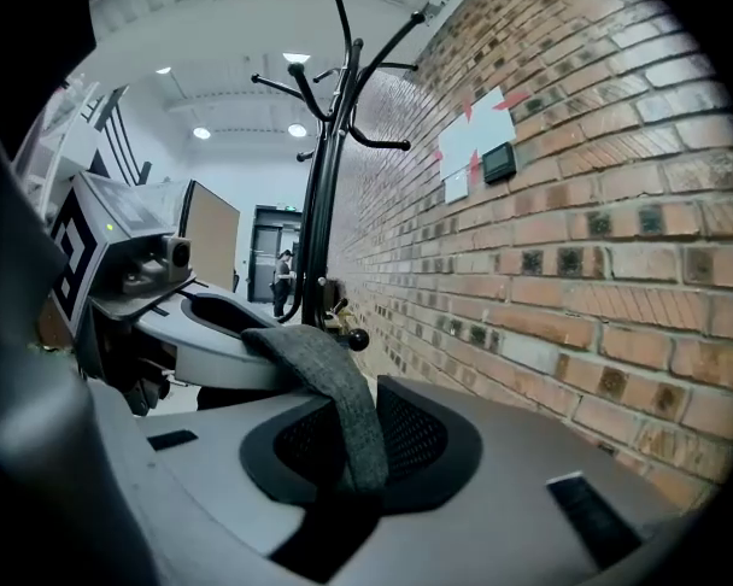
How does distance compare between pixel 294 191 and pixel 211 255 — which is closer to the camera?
pixel 211 255

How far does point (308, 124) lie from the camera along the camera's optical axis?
3290mm

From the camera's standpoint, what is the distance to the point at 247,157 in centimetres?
349.0

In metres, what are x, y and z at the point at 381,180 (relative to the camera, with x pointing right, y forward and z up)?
(0.096, 1.065, 0.732)

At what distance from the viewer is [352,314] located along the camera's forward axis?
155.7 cm

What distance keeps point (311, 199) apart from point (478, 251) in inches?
15.75

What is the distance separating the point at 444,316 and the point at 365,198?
1.221 meters

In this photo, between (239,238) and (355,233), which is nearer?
(355,233)

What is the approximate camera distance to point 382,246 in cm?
100.3

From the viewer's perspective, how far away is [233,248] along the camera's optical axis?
5.734 feet

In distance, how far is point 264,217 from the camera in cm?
402.9

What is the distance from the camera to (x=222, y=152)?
3.215m

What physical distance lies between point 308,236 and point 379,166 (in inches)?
46.39

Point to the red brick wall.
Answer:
(613, 261)

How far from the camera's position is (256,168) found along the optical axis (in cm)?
363.9

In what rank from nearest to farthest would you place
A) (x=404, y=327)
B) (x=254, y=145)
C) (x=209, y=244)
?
(x=404, y=327), (x=209, y=244), (x=254, y=145)

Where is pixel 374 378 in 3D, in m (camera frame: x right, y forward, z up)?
(0.045, 1.018, -0.502)

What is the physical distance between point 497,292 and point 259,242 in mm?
4930
